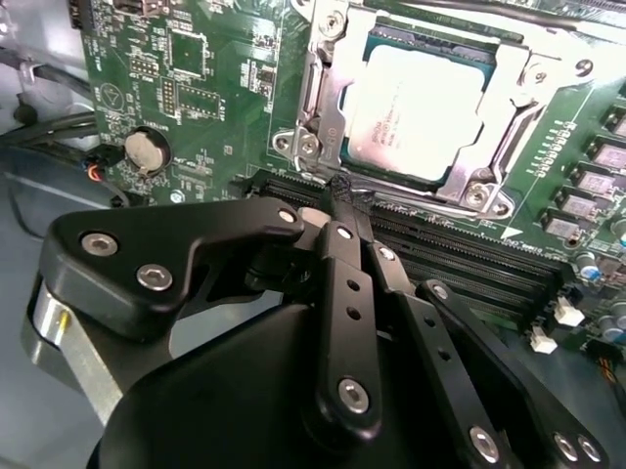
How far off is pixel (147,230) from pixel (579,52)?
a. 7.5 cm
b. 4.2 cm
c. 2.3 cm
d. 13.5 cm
d
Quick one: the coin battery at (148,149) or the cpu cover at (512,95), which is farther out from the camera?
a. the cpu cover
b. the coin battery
b
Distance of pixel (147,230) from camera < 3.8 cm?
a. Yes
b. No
b
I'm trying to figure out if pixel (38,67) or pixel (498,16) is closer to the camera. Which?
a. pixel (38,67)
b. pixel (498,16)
b
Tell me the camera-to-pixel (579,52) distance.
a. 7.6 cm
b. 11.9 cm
b
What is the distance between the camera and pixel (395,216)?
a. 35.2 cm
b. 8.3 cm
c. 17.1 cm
c
